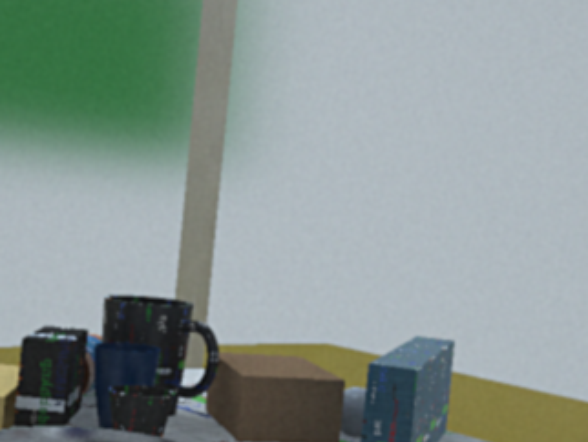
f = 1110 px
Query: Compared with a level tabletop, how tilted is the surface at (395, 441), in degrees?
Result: 90°
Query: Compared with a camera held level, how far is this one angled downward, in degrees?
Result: 1°
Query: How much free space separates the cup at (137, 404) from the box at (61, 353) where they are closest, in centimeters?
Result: 4.4 cm
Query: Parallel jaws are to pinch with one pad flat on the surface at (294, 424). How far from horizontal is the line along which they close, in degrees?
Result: 0°
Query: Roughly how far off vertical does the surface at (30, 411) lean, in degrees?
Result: 0°
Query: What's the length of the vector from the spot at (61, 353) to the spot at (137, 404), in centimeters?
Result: 8.7 cm
